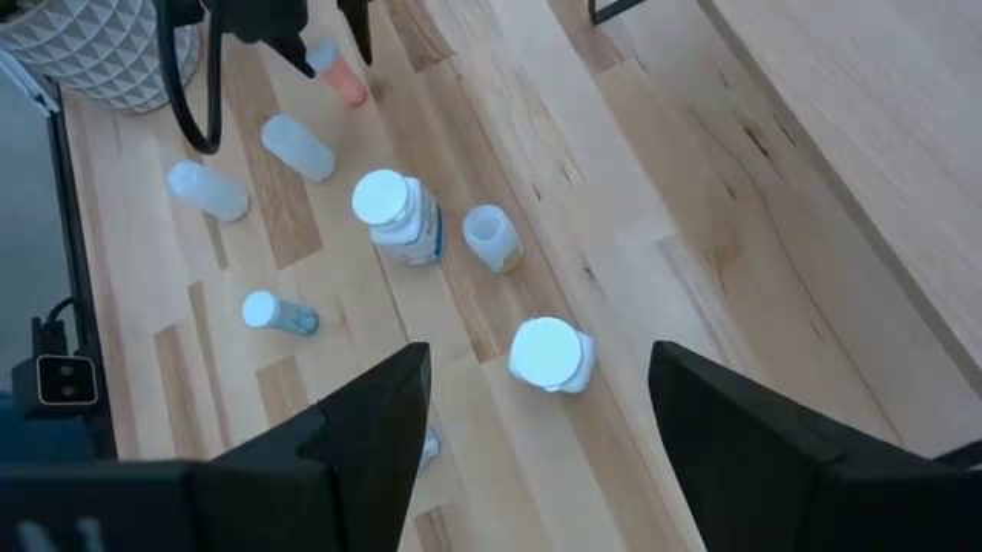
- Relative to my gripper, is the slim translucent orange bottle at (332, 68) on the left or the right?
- left
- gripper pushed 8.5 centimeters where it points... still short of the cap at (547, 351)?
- yes
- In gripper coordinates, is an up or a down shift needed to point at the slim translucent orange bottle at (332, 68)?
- It's up in the gripper's frame.
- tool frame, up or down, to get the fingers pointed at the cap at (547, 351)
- Shift down.
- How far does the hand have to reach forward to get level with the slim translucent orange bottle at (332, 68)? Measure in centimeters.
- It's 34.4 centimeters.
